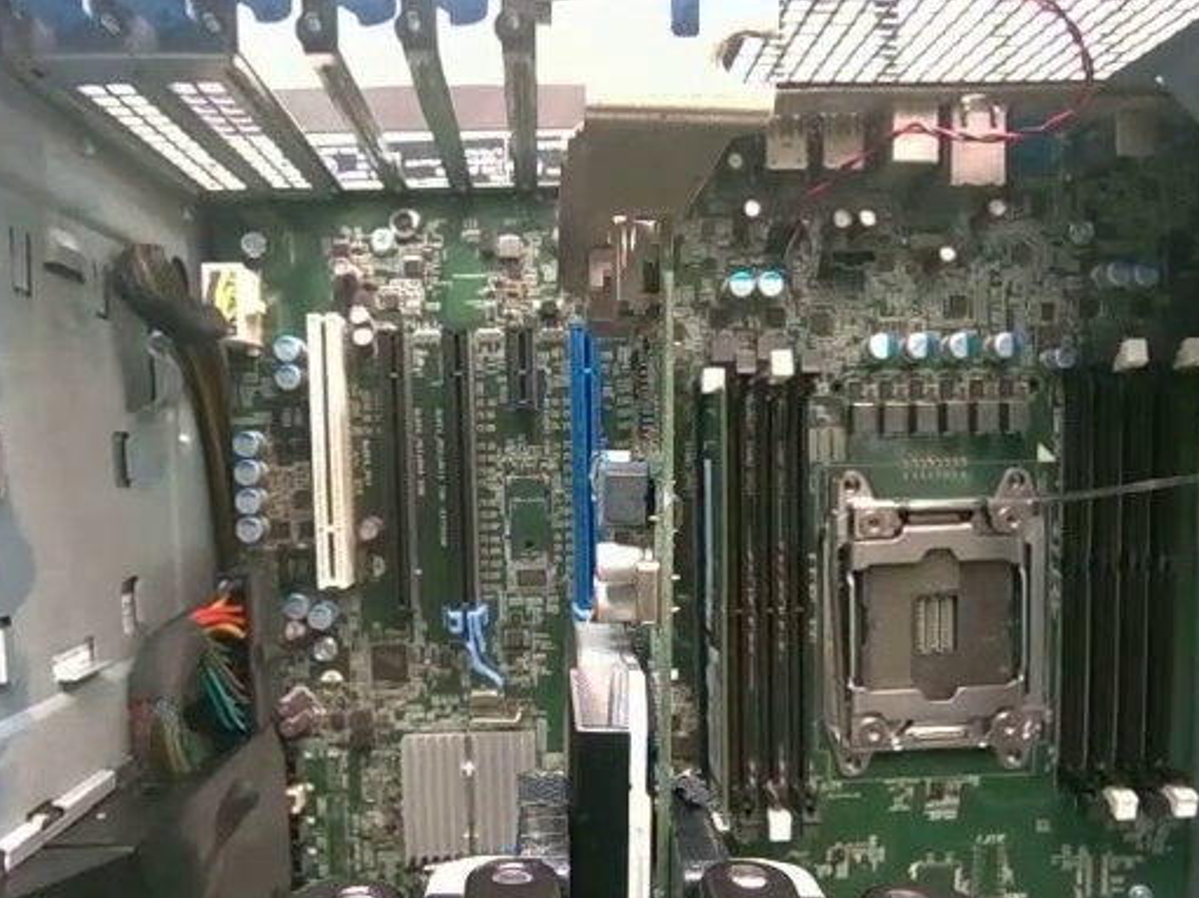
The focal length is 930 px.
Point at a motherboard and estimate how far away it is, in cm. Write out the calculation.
Pixel: (930, 634)
Edges: (279, 566), (1189, 546)
Apparent size = √((1189 - 279)² + (566 - 546)²) = 910 px
Physical size ≈ 30.4 cm
Depth = focal length · physical size / apparent size = 930 · 30.4 / 910 = 31.1 cm
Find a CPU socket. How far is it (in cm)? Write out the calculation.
Pixel: (939, 577)
Edges: (933, 501), (936, 750)
Apparent size = √((936 - 933)² + (750 - 501)²) = 249 px
Physical size ≈ 8.3 cm
Depth = focal length · physical size / apparent size = 930 · 8.3 / 249 = 31.0 cm
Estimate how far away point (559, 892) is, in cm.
10.5
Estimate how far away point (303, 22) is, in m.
0.18
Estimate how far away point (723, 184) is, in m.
0.30
